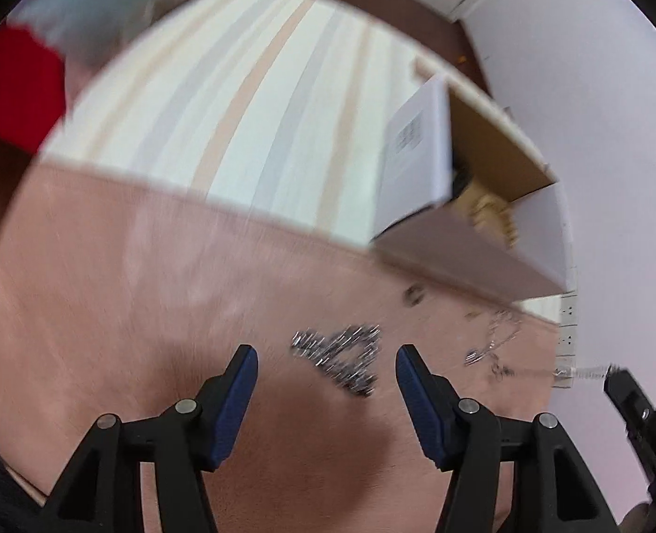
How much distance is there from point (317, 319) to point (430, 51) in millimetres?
1638

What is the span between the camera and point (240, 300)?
0.15 meters

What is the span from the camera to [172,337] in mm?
132

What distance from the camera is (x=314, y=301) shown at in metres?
0.17

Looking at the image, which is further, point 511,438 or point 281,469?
point 281,469

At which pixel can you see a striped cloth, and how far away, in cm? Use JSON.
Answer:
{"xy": [229, 96], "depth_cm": 17.2}

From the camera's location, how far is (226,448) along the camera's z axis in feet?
0.22

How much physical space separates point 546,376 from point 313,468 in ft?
0.98

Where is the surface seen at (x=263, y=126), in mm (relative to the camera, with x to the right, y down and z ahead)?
(-44, -96, 177)

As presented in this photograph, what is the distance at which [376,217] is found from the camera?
0.638 feet

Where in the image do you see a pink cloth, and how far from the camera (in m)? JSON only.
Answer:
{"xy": [135, 331], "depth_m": 0.124}

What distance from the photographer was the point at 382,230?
0.590 feet

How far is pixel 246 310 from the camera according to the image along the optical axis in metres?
0.15

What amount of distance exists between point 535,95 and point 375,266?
1.34m

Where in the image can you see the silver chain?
[339, 352]

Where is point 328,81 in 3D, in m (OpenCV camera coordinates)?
(0.001, -0.158, 0.209)

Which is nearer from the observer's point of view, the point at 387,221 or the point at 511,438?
the point at 511,438

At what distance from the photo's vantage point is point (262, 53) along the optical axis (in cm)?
19.1

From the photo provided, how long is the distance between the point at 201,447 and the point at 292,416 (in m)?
0.10

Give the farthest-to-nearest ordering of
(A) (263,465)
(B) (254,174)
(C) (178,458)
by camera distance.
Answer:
(B) (254,174) → (A) (263,465) → (C) (178,458)
